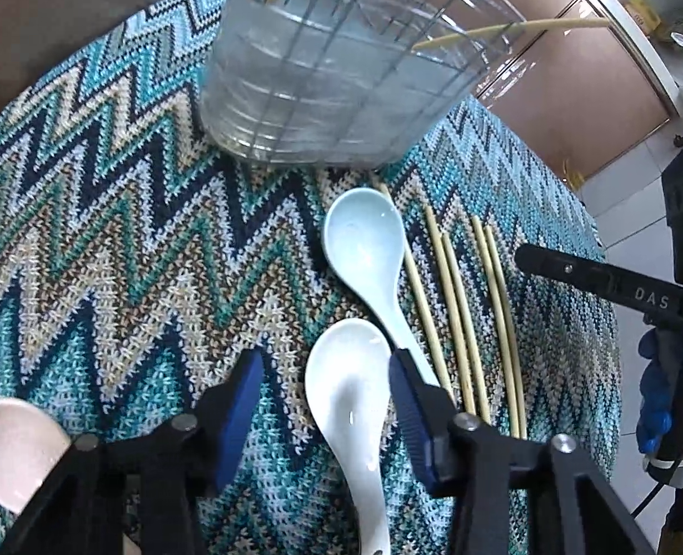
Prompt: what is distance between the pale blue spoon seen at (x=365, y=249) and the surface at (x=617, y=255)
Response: 41.0 inches

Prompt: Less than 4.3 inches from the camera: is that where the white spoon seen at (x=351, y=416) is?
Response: no

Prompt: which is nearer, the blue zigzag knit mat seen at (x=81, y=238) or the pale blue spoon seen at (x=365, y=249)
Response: the blue zigzag knit mat

